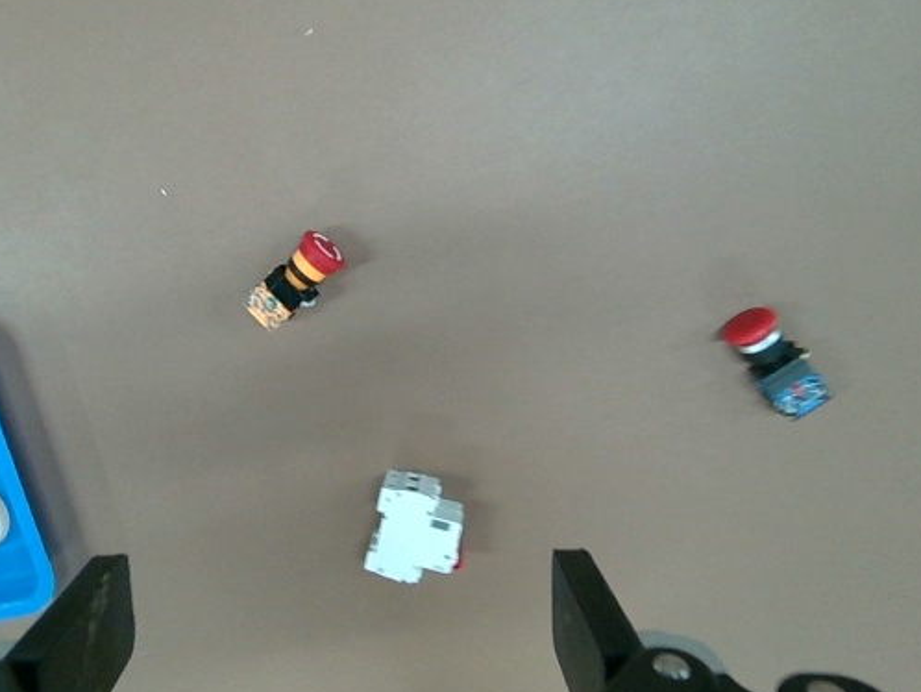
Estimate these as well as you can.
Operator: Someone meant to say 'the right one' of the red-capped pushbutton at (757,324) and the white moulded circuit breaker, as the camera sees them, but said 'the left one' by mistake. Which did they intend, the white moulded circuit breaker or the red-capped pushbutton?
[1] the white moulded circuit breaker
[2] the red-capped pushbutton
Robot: 2
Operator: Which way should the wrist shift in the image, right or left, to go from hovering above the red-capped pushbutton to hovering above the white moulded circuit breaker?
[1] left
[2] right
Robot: 1
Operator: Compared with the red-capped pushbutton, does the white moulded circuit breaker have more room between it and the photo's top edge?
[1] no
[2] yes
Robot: 2
